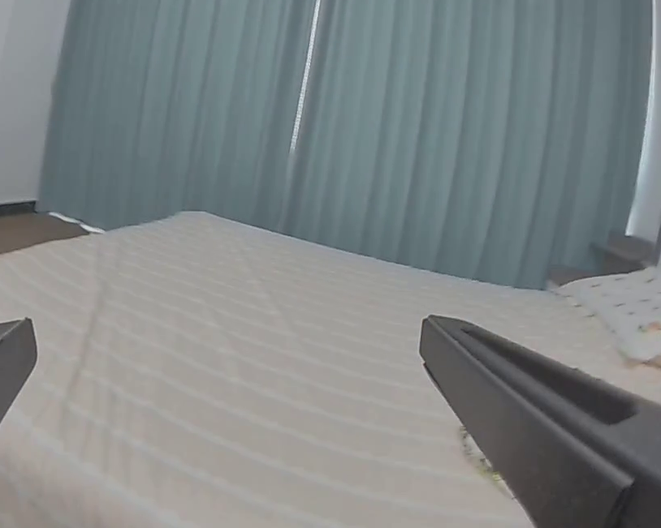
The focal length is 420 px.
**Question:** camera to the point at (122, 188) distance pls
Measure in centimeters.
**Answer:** Somewhere near 220.9cm.

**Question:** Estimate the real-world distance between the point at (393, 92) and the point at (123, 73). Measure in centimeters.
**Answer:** ~150.2cm

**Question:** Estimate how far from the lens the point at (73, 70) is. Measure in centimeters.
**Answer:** Looks like 204.1cm.

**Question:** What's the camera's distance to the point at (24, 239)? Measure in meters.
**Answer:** I'd say 1.890m.

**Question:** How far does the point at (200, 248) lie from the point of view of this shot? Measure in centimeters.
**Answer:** It's 136.4cm away.

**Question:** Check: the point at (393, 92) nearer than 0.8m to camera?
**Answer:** nope

